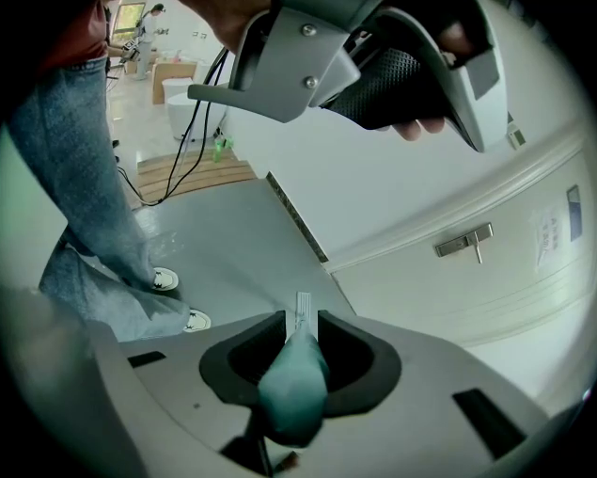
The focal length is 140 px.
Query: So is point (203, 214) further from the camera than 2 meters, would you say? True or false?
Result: False.
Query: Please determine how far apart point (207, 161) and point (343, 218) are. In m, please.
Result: About 1.52 meters apart.
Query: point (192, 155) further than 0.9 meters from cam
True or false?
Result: True.
